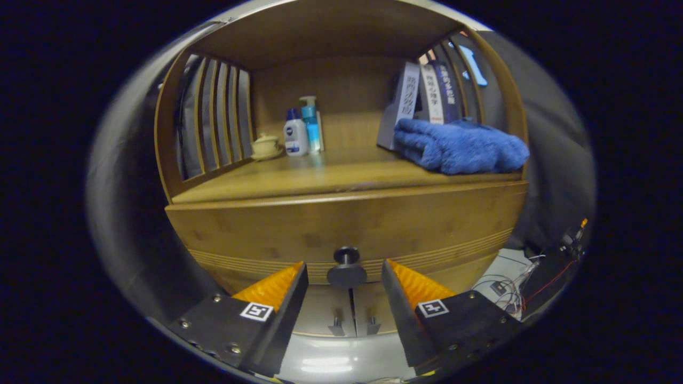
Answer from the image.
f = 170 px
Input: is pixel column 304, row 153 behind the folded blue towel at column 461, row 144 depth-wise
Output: yes
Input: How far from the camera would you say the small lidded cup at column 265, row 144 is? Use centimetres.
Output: 38.2
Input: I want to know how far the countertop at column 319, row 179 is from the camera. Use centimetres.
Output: 18.4
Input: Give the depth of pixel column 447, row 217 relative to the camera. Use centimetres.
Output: 16.3
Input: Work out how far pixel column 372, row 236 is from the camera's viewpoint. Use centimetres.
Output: 16.7
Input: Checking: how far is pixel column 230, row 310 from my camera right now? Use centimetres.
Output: 5.2
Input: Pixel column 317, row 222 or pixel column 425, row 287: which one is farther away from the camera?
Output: pixel column 317, row 222
